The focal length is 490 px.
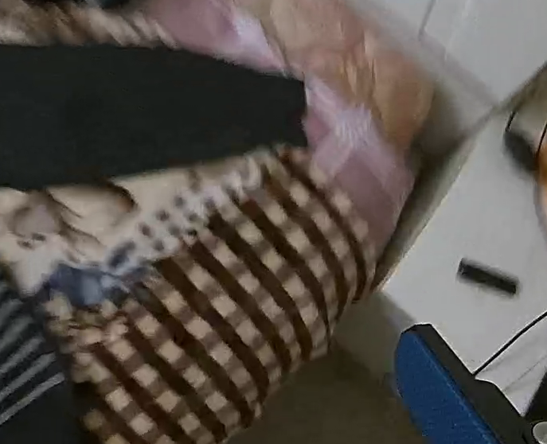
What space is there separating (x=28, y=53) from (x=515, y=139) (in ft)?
1.82

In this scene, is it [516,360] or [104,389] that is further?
[516,360]

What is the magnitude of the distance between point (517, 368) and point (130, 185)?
1.545 feet

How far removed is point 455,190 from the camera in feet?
1.75

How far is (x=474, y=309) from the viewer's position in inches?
20.00

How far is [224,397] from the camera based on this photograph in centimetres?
41.3

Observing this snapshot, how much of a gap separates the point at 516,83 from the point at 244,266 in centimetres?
36.0

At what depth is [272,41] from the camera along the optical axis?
461mm

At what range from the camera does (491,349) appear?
501 mm

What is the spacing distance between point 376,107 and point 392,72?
0.05 metres

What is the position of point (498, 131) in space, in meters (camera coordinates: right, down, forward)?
(0.288, -0.106, 0.557)

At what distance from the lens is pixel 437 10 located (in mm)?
446

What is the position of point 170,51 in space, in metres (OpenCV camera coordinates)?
(-0.095, -0.162, 0.432)

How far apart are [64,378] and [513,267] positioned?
0.49 metres

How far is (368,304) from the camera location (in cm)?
57.1

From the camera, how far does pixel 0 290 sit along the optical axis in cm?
35.6

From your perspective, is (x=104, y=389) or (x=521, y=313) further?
(x=521, y=313)

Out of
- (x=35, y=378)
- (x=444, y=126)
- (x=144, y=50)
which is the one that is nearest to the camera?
(x=35, y=378)

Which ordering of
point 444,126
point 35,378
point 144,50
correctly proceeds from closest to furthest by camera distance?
point 35,378
point 144,50
point 444,126

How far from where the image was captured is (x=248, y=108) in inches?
17.51

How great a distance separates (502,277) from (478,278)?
34mm

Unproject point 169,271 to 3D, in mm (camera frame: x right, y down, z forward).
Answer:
(-87, 43, 403)
